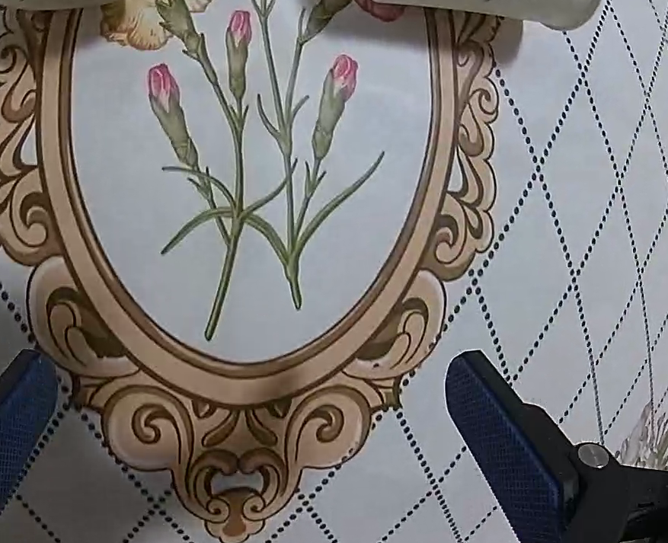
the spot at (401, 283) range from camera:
0.196 metres
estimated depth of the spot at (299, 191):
0.175 metres
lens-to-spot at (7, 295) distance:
0.148 metres
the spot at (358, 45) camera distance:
0.172 metres
